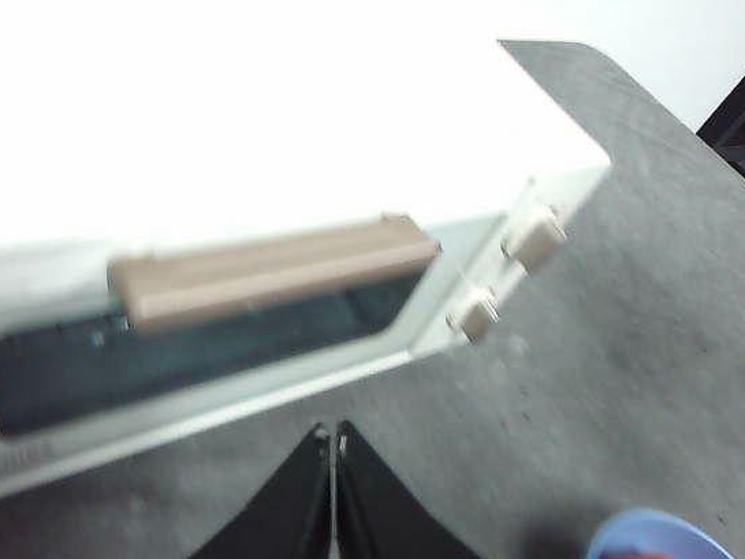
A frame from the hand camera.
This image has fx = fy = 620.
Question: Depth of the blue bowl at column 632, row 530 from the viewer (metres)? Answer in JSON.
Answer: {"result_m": 0.395}

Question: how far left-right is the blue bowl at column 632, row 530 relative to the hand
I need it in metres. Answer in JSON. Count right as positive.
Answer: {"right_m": 0.187}

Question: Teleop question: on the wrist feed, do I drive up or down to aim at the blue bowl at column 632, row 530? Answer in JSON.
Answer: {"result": "down"}

